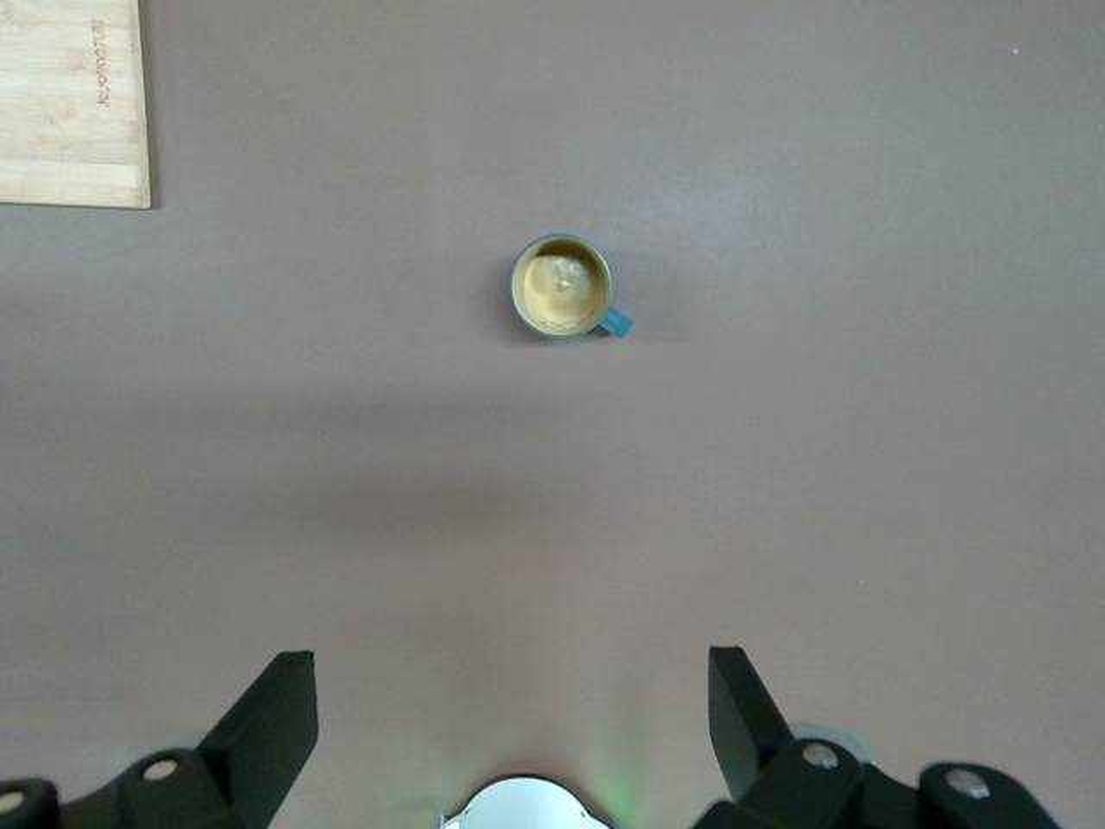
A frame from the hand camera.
the cup, width
Answer:
About 8.7 cm
Compute the depth of the bamboo cutting board in camera coordinates.
Answer:
About 59.6 cm
From this vantage point, how far off is the cup?
Answer:
About 61.4 cm
